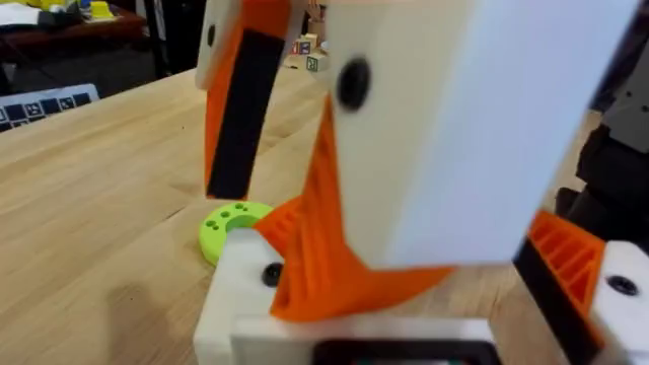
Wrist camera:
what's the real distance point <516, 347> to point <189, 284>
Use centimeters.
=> Approx. 29.7 centimeters
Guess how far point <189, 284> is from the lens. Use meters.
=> Approx. 0.340 meters
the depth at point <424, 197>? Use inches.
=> Approx. 2.7 inches
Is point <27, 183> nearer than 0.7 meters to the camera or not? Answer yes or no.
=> Yes
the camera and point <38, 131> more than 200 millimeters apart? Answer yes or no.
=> Yes
